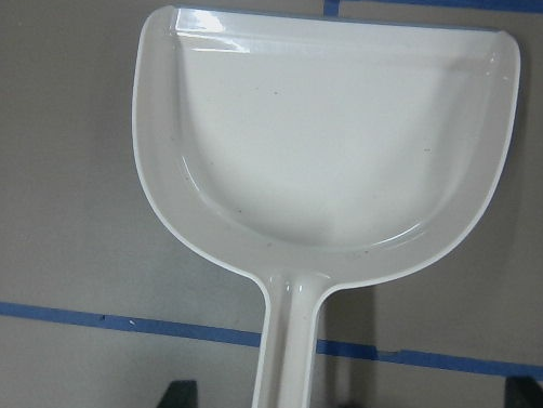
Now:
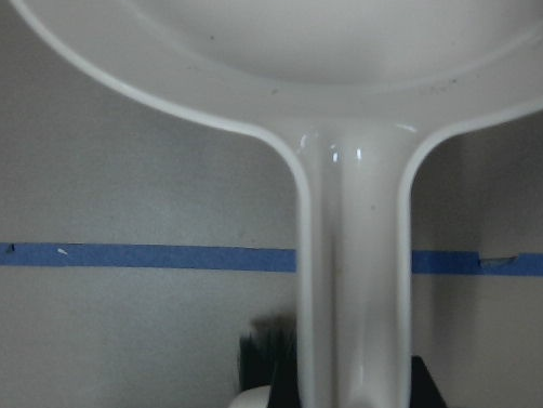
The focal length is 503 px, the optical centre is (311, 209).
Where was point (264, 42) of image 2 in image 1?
[259, 217]
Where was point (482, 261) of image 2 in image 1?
[378, 352]
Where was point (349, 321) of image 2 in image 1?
[278, 372]
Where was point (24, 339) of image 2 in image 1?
[100, 374]
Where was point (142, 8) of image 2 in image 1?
[196, 194]
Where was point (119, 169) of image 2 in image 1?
[172, 277]
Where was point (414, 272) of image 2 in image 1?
[337, 355]
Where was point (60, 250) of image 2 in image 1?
[130, 321]
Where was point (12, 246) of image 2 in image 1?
[104, 316]
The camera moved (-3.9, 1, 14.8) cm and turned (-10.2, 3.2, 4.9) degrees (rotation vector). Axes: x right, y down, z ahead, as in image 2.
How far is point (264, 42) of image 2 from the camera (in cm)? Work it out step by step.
Match in image 1: (259, 217)
Lens distortion: small
With the camera's turn undone = (259, 217) rotated by (10.2, -3.2, -4.9) degrees = (227, 132)
Disparity in y = 132 - 42 = 90 px
Pixels from centre = 132 - 209 = -77 px
Depth = (focal length * move down - pixels from centre * move ahead) / disparity = (503 * 1 - (-77) * 14.8) / 90 = (503 - (-1139.6)) / 90 = 1642.6 / 90 = 18.3 cm
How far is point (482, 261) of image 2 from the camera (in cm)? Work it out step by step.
Match in image 1: (378, 352)
Lens distortion: small
With the camera's turn undone = (378, 352) rotated by (10.2, -3.2, -4.9) degrees = (356, 254)
Disparity in x = 356 - 482 = -126 px
Pixels from centre = 356 - 311 = 45 px
Depth = (focal length * move right - pixels from centre * move ahead) / disparity = (503 * (-3.9) - 45 * 14.8) / (-126) = (-1961.7 - 666) / (-126) = -2627.7 / (-126) = 20.9 cm
